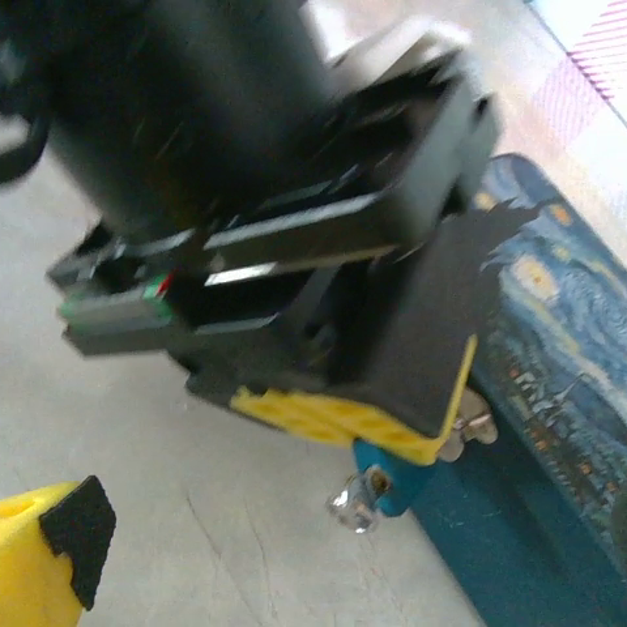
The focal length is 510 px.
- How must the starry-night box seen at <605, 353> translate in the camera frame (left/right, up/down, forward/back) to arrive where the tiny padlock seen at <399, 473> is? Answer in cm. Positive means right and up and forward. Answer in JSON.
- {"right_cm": -8.5, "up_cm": -3.0, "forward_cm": -5.3}
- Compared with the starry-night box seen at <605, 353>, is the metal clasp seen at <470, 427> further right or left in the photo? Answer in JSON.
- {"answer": "left"}
